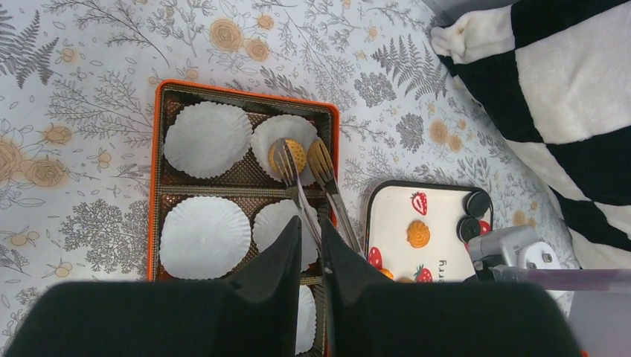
Would telling the robot to swing its gripper leftward in the camera frame send it toward it or away from it, with respect to the orange swirl cookie at pixel x=417, y=230?
=> Away from it.
If I want a cropped picture showing the round golden cookie at pixel x=296, y=149 without the orange swirl cookie at pixel x=417, y=230, should I cut from the left or right side?
=> Right.
